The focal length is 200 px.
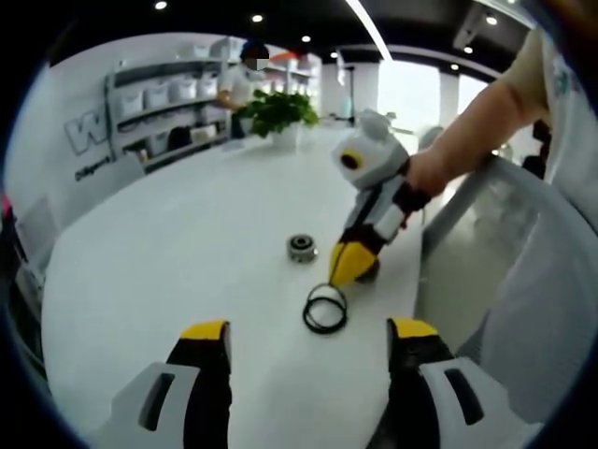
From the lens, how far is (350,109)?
1.845 m

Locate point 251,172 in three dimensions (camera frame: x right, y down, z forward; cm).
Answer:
(-16.9, -18.3, 59.9)

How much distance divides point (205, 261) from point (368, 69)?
575.4 centimetres

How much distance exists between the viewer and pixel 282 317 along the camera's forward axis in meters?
0.197

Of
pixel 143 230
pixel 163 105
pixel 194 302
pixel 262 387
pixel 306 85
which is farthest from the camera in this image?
pixel 306 85

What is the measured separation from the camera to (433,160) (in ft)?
0.661

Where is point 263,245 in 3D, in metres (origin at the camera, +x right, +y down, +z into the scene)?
(-0.063, 0.024, 0.299)

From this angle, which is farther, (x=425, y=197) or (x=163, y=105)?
(x=163, y=105)

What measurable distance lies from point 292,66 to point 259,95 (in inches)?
125.33

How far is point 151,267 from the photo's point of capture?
253mm

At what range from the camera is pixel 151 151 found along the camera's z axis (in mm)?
1571

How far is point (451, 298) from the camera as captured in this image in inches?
39.49

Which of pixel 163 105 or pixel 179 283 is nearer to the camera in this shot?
pixel 179 283

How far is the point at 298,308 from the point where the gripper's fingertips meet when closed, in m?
0.097

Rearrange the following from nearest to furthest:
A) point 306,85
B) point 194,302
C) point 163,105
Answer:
point 194,302
point 163,105
point 306,85

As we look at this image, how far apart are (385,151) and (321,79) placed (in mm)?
5516

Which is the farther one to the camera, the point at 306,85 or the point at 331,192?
the point at 306,85

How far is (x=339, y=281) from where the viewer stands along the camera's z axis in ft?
0.602

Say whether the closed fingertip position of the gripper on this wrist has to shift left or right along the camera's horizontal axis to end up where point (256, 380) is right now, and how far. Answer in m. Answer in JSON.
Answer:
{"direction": "left", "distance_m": 0.047}

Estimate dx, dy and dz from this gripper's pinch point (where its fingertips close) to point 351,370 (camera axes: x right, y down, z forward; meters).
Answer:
(0.039, 0.070, 0.029)

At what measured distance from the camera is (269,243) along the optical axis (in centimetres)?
30.2

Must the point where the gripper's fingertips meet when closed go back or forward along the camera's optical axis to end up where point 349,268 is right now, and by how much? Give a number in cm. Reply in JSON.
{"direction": "forward", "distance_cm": 6.6}

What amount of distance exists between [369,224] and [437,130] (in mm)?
1019

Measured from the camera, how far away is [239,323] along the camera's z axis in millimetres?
190

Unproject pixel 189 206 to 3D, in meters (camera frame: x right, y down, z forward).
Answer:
(-0.285, -0.058, 0.428)

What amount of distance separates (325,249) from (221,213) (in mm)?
234

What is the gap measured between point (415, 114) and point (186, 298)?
5504mm
